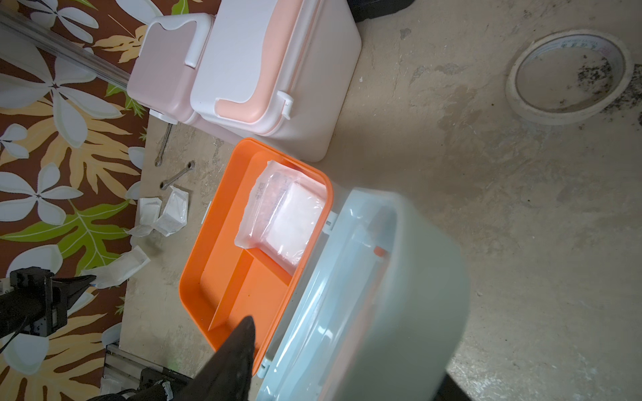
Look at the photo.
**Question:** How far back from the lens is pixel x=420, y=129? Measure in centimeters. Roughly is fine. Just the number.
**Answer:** 31

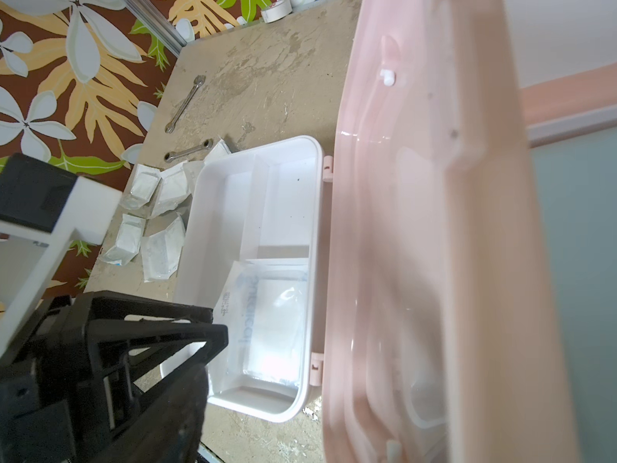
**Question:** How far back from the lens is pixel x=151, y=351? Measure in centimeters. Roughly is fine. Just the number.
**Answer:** 20

